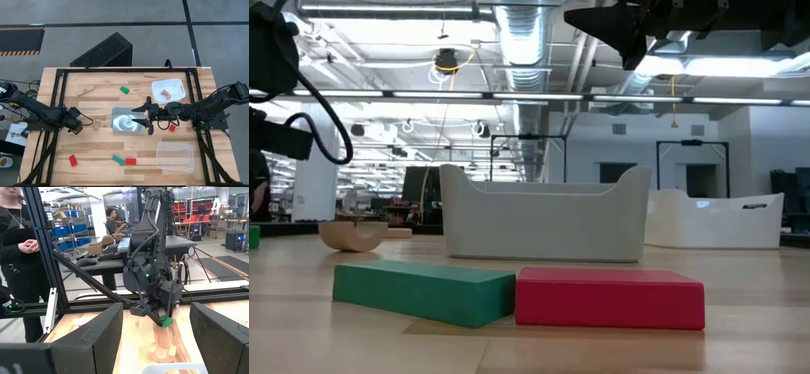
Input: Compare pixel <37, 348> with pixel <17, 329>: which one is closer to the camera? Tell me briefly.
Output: Pixel <37, 348> is nearer the lens.
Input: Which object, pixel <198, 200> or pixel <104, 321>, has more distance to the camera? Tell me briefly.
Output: The more distant is pixel <198, 200>.
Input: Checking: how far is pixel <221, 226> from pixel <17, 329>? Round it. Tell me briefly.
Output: About 516 cm apart.
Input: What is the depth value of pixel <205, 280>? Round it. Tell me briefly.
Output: Around 284 cm.
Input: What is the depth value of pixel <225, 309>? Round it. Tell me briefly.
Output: That's 52 cm.
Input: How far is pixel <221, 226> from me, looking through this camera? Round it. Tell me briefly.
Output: Its depth is about 452 cm.
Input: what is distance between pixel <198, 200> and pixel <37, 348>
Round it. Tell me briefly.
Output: Approximately 522 cm.
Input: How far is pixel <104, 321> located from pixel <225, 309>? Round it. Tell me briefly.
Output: Looks like 57 cm.
